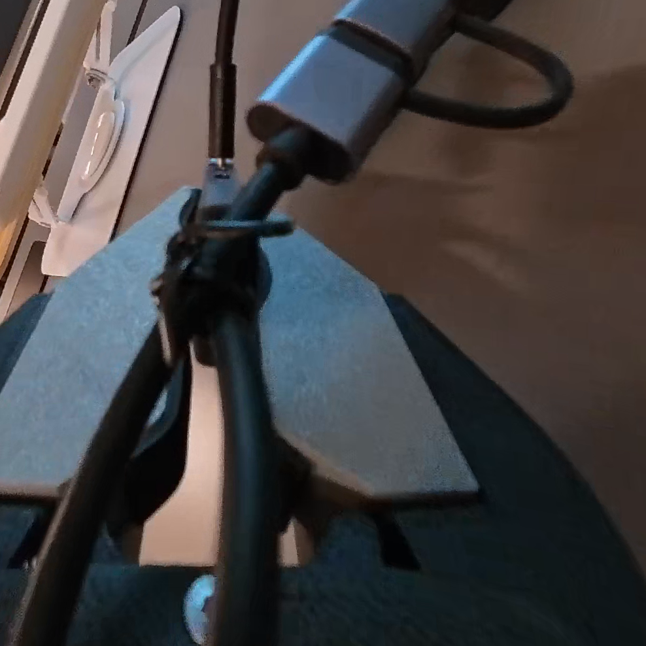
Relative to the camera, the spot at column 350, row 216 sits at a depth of 18.3 centimeters.
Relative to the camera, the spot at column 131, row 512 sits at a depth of 7.1 centimeters.
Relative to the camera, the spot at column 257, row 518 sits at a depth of 5.7 centimeters.
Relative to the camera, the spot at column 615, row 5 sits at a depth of 13.5 centimeters.
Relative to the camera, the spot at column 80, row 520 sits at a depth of 5.7 centimeters.
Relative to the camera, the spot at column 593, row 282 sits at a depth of 12.7 centimeters.
